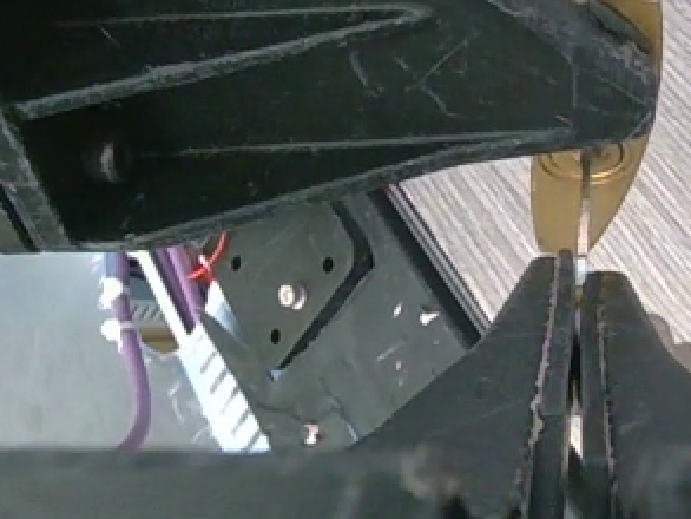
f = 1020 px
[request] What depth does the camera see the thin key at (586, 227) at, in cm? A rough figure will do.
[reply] about 17 centimetres
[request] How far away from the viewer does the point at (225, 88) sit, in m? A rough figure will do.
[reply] about 0.14 metres
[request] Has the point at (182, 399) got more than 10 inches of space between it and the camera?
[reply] yes
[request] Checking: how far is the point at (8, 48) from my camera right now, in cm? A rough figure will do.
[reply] about 12 centimetres
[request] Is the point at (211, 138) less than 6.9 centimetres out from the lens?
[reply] no
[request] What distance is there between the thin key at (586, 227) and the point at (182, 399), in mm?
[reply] about 335 millimetres
